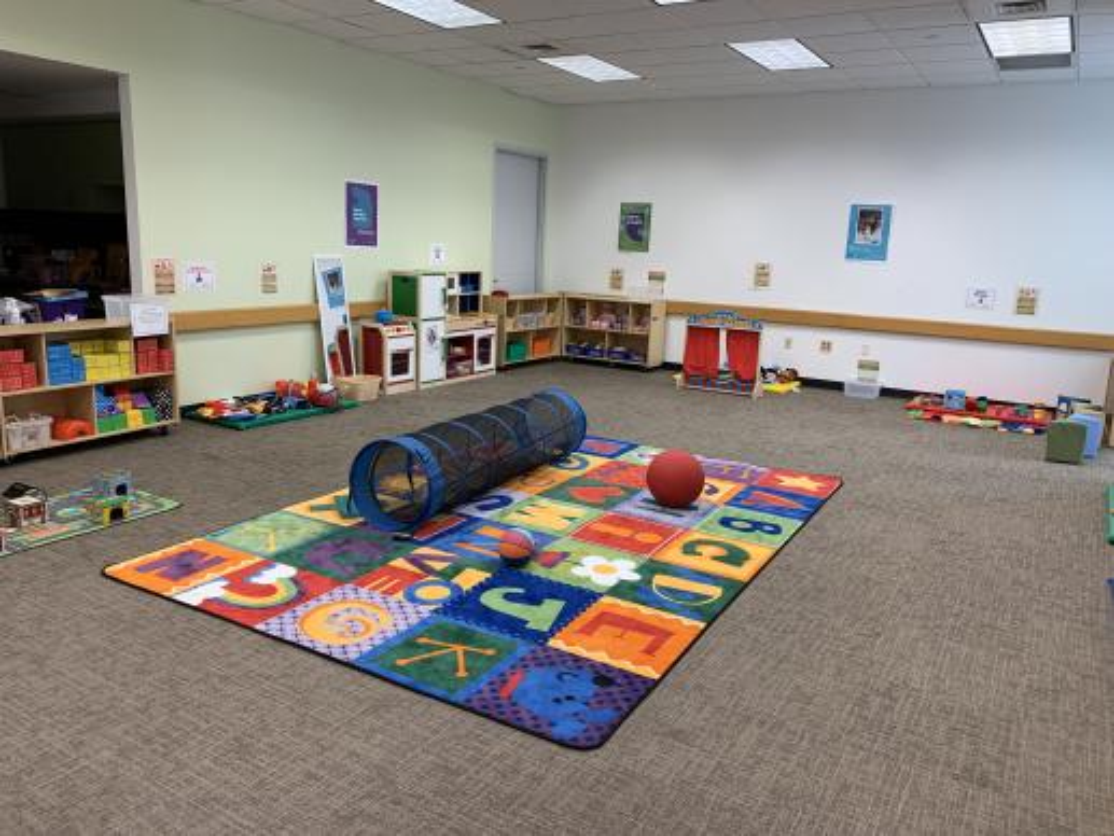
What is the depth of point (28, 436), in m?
5.363
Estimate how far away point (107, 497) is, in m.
4.463
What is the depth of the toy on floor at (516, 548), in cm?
400.8
